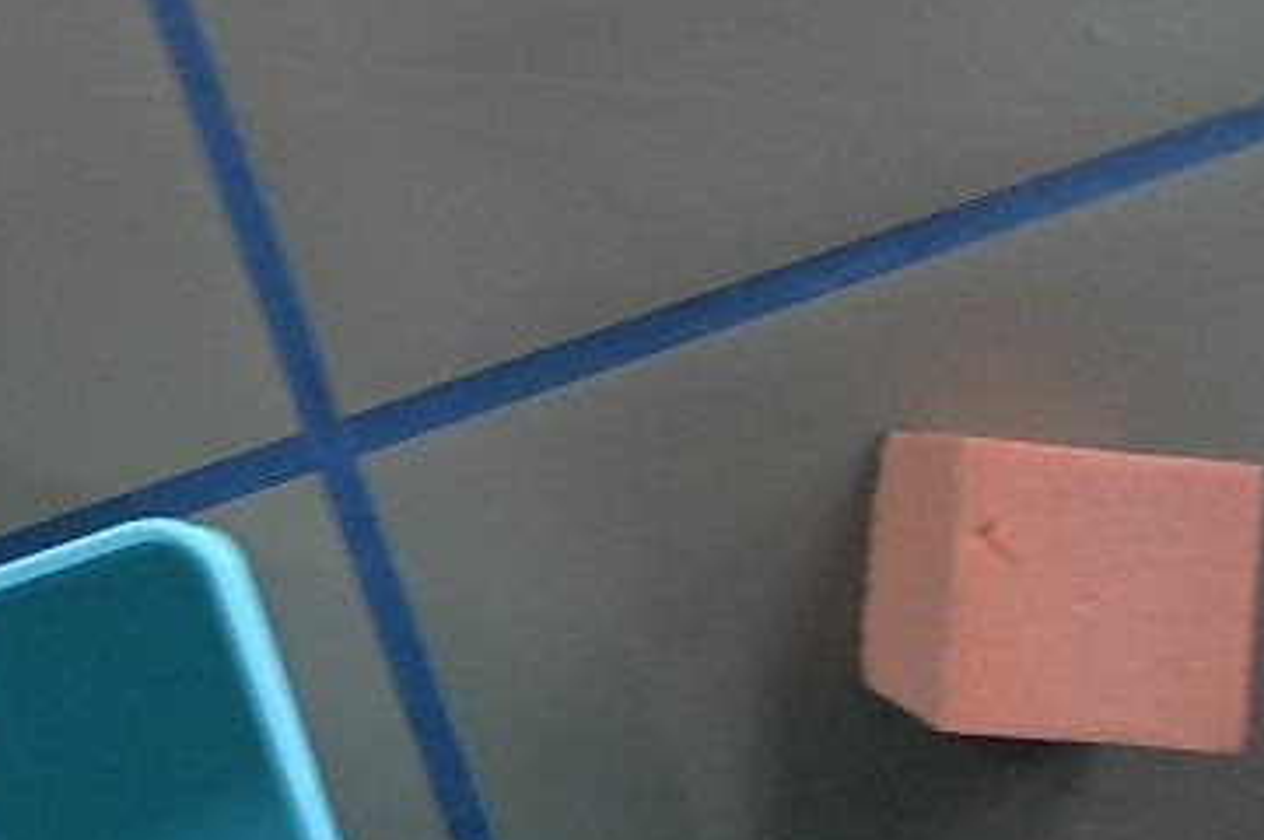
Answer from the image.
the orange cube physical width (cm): 7.9
